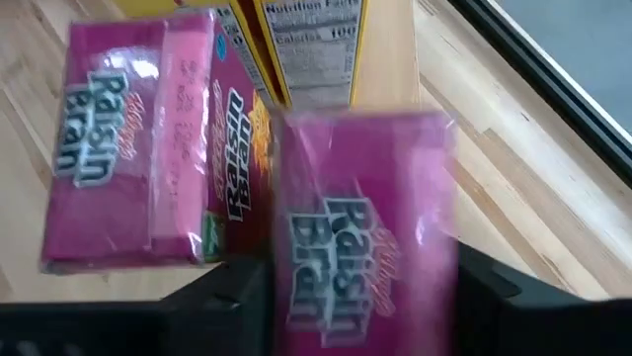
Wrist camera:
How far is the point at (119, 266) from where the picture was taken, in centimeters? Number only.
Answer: 7.6
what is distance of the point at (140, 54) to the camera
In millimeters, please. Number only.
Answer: 84
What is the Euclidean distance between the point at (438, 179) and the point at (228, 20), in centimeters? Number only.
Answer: 9.6
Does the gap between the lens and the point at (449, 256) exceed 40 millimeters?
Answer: Yes
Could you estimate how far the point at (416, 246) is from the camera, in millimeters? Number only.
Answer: 73
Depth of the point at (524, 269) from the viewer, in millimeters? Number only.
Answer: 328
